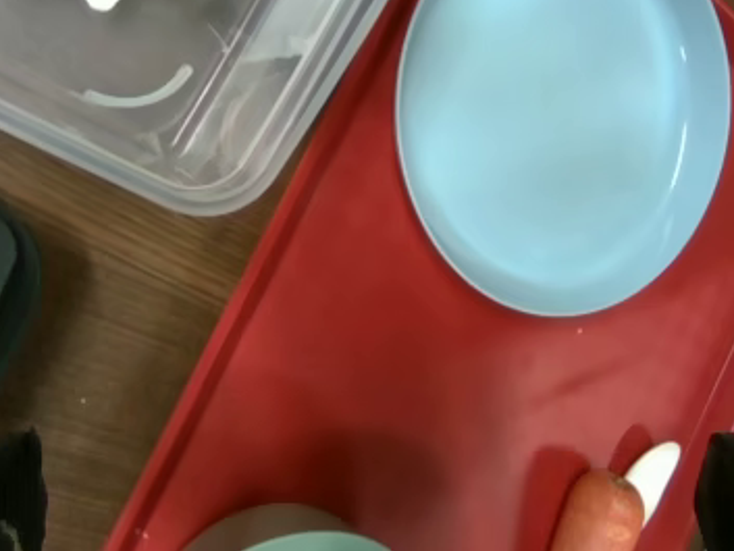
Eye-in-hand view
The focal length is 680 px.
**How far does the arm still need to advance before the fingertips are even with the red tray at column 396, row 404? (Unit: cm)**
16.8 centimeters

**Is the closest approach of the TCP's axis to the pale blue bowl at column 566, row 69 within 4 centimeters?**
no

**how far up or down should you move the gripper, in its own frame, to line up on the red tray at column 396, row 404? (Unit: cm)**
down by 13.3 centimeters

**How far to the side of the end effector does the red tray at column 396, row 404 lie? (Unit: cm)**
right by 1.0 centimeters

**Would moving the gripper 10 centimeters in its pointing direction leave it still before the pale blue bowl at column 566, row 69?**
yes

